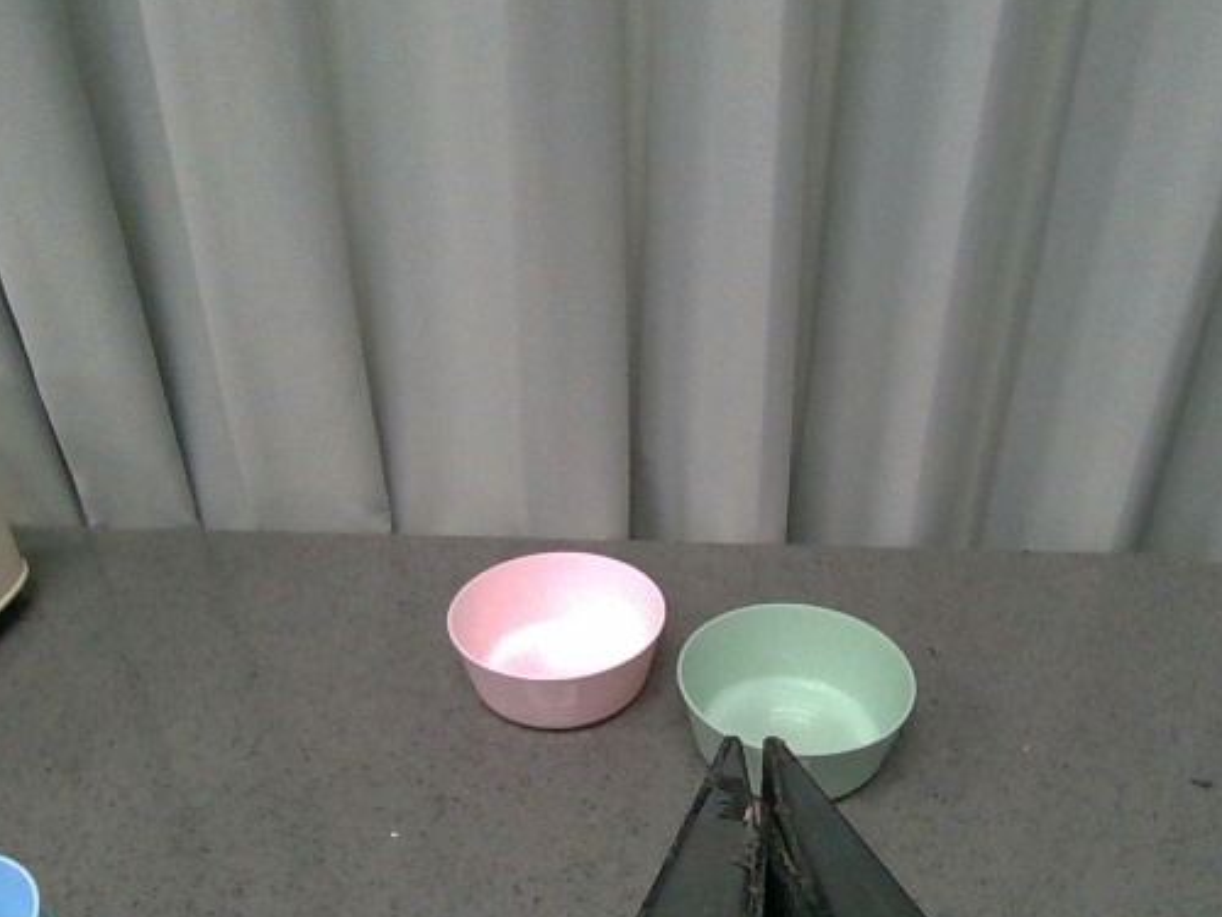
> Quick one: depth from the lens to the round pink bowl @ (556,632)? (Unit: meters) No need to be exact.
Approximately 0.59 meters.
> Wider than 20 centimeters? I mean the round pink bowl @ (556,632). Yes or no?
No
